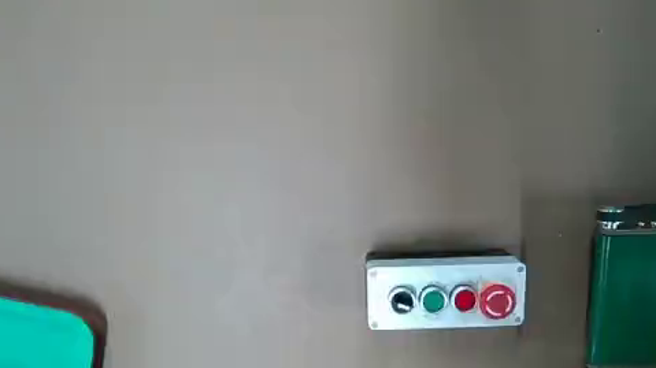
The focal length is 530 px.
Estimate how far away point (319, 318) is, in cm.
65.0
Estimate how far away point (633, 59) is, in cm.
58.3
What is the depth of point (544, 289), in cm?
64.1
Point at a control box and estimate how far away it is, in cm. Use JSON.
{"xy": [474, 290], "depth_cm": 56.5}
